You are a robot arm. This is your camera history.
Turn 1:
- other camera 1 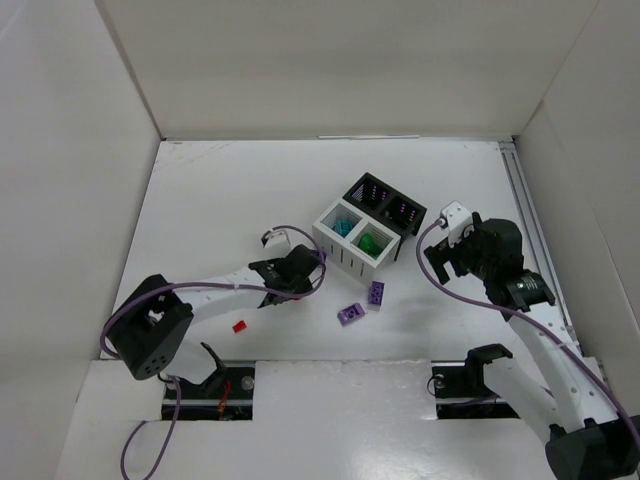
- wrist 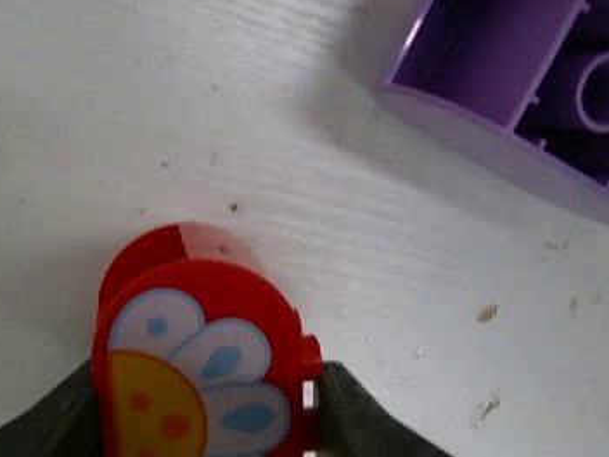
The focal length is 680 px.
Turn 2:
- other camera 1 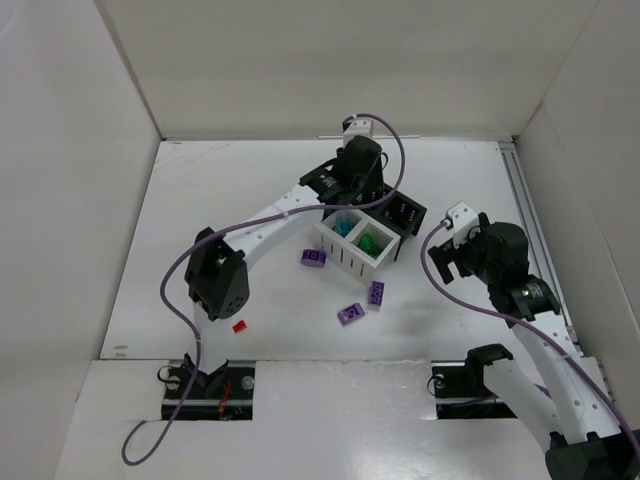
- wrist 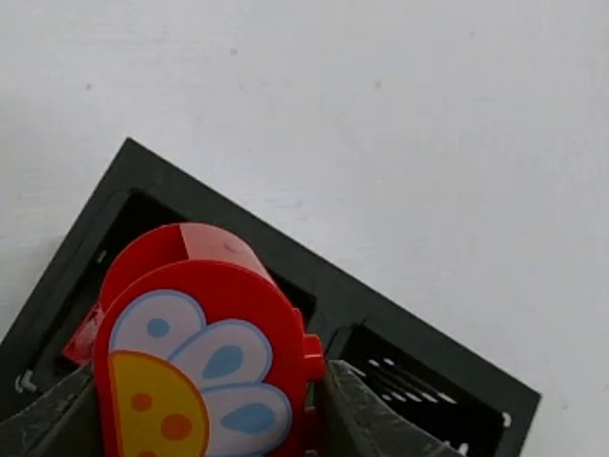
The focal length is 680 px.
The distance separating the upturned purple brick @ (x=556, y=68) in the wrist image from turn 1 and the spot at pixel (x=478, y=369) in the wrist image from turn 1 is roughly 8.2 centimeters.
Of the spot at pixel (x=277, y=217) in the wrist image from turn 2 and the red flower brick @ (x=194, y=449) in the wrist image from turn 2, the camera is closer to the red flower brick @ (x=194, y=449) in the wrist image from turn 2.
